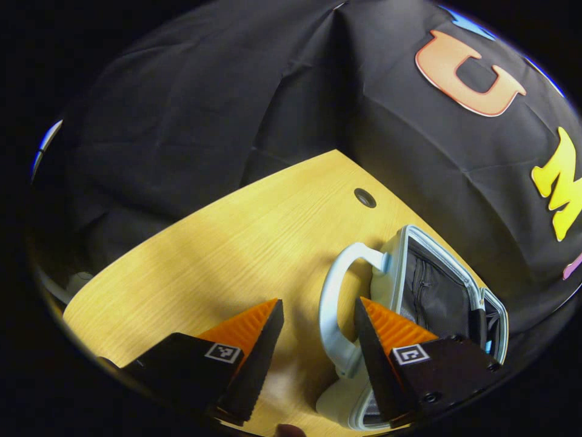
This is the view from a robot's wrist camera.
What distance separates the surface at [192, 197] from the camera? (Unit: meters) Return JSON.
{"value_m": 0.538}
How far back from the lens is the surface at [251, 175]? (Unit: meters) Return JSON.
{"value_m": 0.543}
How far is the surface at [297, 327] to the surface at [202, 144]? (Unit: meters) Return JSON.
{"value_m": 0.481}
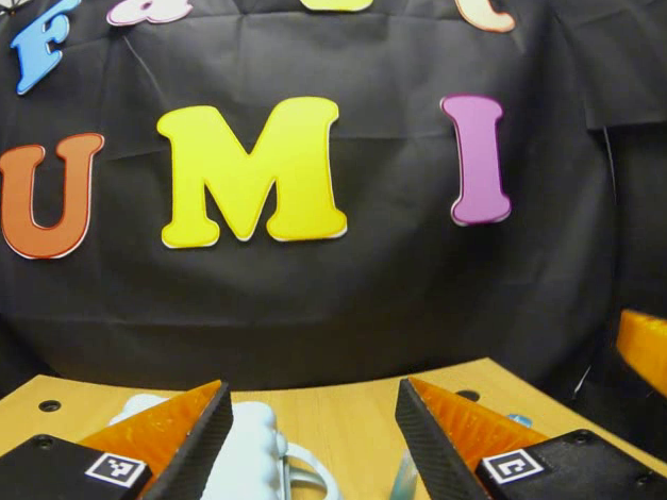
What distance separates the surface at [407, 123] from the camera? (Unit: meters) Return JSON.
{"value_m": 0.580}
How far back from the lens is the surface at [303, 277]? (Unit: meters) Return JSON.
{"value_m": 0.573}
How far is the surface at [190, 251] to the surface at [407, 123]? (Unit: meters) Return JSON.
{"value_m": 0.472}
